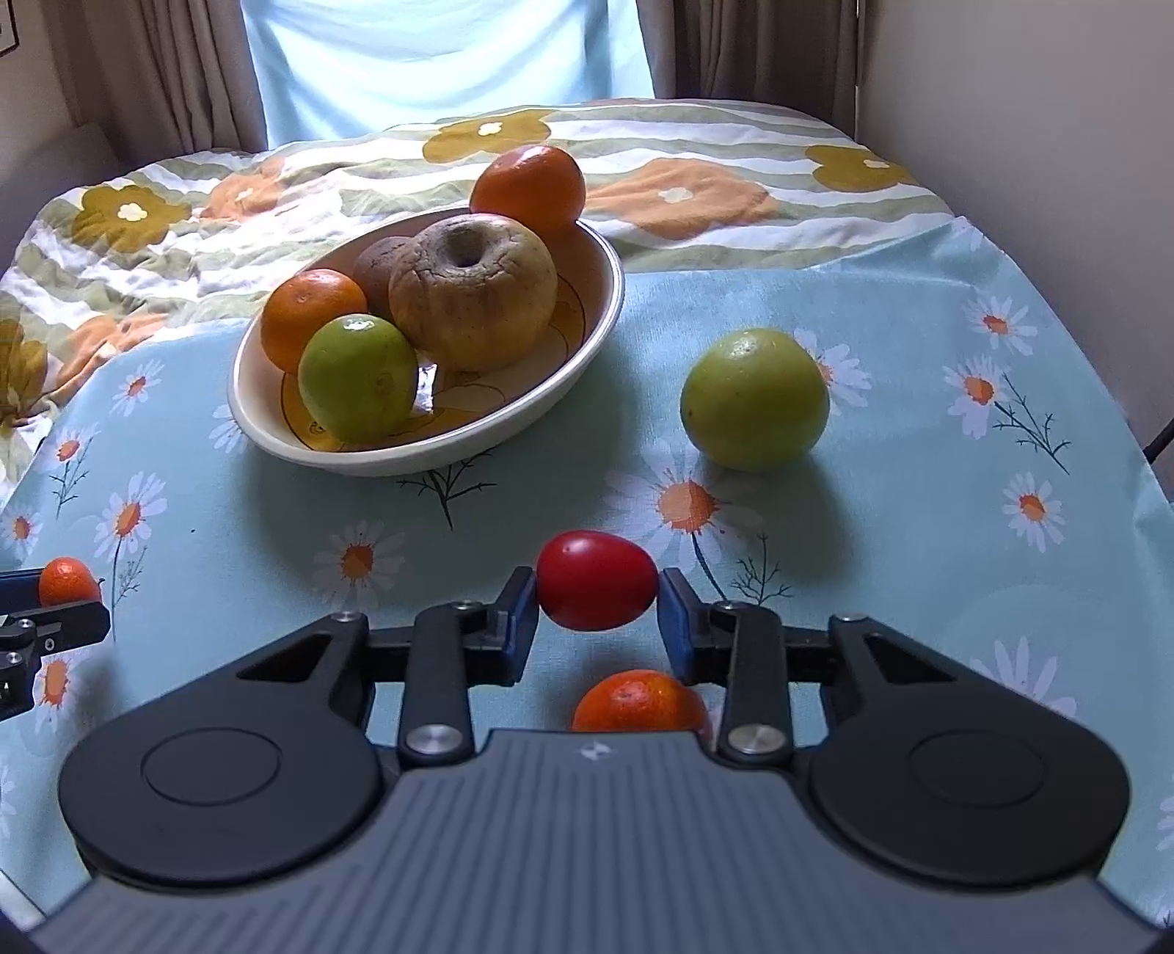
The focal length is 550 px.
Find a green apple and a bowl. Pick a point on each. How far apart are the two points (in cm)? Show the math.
Green apple: pixel (756, 402), depth: about 18.4 cm
Bowl: pixel (266, 409), depth: about 22.7 cm
Gap across the image: about 21.2 cm
Depth gap = 22.7 - 18.4 = 4.3 cm
Total distance = sqrt(gap across the image^2 + depth gap^2) = sqrt(21.2^2 + 4.3^2) = 21.6 cm
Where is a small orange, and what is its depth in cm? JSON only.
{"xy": [315, 296], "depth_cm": 23.2}
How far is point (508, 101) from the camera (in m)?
1.287
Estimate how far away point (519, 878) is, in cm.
3.7
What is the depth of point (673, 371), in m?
0.251
